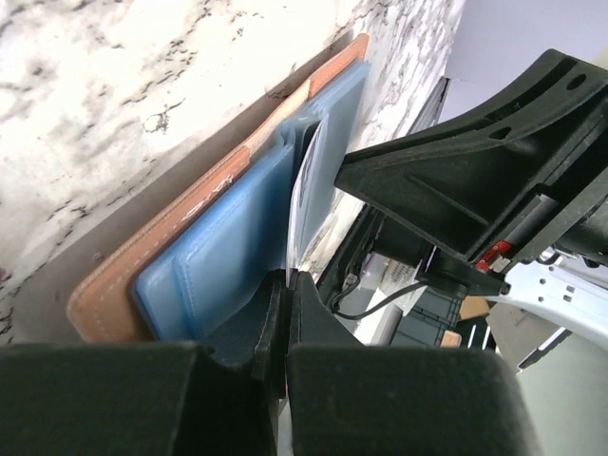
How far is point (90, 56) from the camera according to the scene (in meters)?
0.06

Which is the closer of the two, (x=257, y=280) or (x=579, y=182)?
(x=257, y=280)

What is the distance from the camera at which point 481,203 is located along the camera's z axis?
18.3cm

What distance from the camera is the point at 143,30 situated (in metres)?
0.07

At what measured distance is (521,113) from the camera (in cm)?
16.6

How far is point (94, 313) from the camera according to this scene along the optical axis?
0.08m

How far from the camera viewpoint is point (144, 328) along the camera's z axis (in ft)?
0.30

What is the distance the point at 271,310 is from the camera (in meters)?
0.10

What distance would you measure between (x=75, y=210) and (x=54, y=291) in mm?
18

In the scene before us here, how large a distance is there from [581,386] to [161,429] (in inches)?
138.09

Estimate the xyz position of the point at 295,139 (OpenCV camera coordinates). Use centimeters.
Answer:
(-0.4, -3.2, 12.6)

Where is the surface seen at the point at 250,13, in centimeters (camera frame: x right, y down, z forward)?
(-1.5, -5.9, 9.9)

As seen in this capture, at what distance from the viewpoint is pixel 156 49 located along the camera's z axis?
0.08m

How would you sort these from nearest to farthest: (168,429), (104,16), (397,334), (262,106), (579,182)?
1. (168,429)
2. (104,16)
3. (262,106)
4. (579,182)
5. (397,334)

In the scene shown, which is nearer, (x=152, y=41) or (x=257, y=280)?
(x=152, y=41)

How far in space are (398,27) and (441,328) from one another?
2558mm
